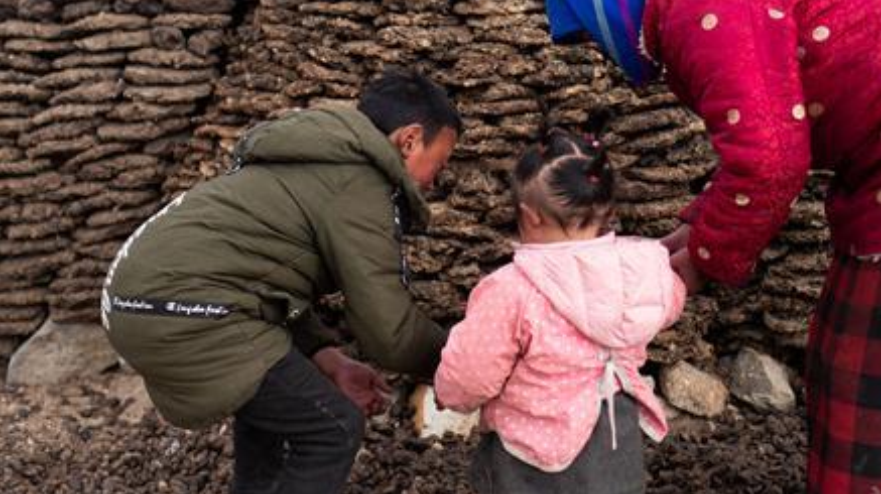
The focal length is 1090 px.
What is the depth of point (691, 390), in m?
4.09
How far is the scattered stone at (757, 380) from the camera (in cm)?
413.3
